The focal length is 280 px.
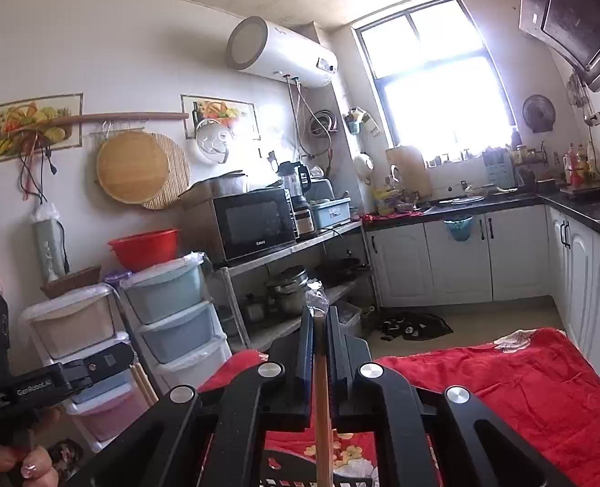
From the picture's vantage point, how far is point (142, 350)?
2.734 feet

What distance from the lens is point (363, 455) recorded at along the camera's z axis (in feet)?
0.997

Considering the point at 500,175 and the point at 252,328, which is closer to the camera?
the point at 252,328

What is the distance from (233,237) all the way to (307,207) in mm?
535

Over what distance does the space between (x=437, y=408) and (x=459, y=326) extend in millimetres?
1820

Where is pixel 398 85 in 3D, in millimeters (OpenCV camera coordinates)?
(874, -1453, 2158)

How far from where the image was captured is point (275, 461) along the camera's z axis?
0.194m

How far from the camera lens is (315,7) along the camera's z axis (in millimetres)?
1826

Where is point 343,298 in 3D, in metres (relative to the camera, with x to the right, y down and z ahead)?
(0.298, 0.383, 1.902)

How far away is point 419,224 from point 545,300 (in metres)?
1.044

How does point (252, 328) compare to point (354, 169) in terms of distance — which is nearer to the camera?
point (252, 328)

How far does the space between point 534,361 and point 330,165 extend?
6.906ft

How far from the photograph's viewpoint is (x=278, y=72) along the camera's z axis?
1722mm

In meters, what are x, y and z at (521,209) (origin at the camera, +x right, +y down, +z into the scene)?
(1.295, -0.208, 1.262)

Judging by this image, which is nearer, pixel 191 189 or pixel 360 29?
pixel 191 189

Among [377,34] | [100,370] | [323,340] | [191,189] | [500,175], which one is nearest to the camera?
[323,340]

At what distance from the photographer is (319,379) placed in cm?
9.7

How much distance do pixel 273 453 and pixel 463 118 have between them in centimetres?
247.8

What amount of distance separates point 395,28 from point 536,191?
199.1 cm

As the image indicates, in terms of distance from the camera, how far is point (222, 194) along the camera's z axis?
1.120m

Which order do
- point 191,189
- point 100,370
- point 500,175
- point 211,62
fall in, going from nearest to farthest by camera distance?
point 100,370 → point 191,189 → point 211,62 → point 500,175

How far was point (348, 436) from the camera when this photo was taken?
13.73 inches

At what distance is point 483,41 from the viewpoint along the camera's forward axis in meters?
1.491
